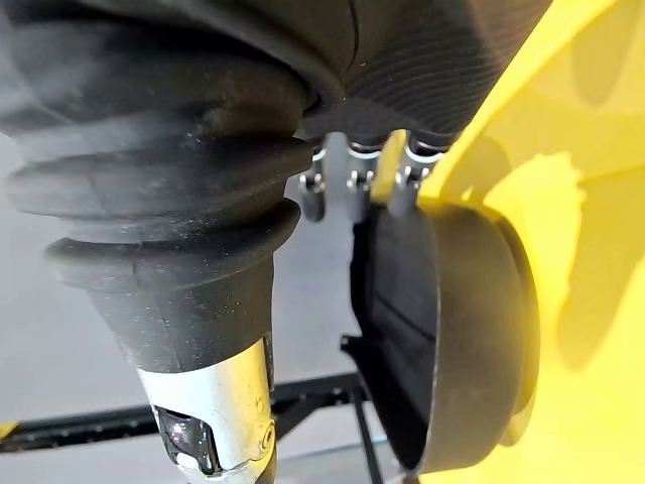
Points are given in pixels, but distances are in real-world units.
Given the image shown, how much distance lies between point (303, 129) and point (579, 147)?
0.202 meters

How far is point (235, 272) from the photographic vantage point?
0.066 m

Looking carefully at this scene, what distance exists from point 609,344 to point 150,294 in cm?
26.0

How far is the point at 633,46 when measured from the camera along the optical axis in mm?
156

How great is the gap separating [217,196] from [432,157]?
123mm

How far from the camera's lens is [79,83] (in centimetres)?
4.1

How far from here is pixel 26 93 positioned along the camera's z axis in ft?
0.142

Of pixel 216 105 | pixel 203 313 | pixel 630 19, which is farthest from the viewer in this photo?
pixel 630 19

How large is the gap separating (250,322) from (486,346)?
18.9 cm

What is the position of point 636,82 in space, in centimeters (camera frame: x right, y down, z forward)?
(17.5, -9.3, 15.9)

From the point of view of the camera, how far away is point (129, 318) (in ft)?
0.220

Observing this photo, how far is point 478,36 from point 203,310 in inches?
3.53

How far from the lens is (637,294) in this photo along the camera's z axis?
0.174 m

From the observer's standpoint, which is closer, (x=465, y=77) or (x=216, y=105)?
(x=216, y=105)

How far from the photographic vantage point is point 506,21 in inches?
2.78

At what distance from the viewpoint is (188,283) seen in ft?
0.204

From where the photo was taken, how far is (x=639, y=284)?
0.172m

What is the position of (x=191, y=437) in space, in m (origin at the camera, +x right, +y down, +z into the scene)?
(-0.033, 0.050, 0.083)

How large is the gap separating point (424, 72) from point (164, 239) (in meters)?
0.074

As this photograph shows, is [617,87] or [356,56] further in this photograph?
[617,87]

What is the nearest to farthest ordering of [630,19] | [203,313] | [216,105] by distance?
1. [216,105]
2. [203,313]
3. [630,19]

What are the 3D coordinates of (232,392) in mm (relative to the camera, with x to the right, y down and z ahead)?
(-22, 37, 81)

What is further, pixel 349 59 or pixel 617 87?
pixel 617 87
